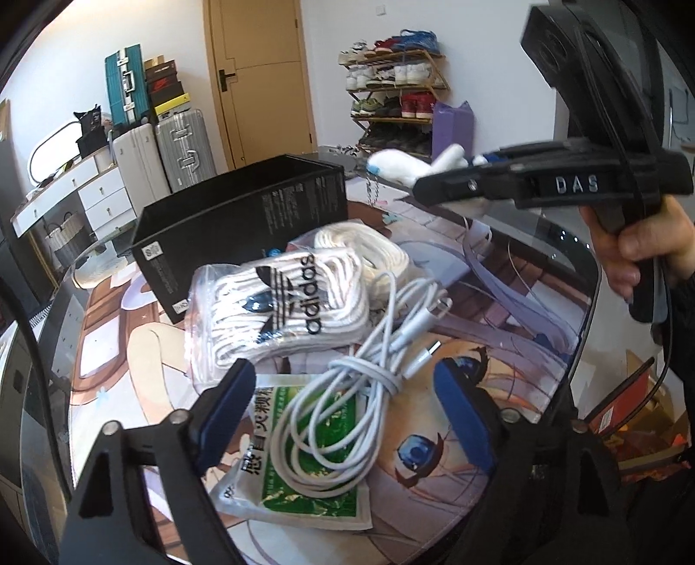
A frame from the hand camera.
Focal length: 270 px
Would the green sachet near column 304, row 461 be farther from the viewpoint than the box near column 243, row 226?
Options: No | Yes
No
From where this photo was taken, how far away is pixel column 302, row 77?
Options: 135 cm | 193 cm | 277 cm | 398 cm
193 cm
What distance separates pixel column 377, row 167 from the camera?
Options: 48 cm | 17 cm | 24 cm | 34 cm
17 cm
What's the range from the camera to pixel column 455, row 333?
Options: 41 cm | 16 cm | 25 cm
16 cm
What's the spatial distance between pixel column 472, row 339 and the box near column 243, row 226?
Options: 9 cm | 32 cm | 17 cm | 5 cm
17 cm
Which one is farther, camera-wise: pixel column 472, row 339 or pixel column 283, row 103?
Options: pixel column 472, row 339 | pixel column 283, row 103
pixel column 283, row 103
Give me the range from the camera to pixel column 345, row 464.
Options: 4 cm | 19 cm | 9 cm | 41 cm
9 cm
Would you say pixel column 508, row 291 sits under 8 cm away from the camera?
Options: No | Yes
No
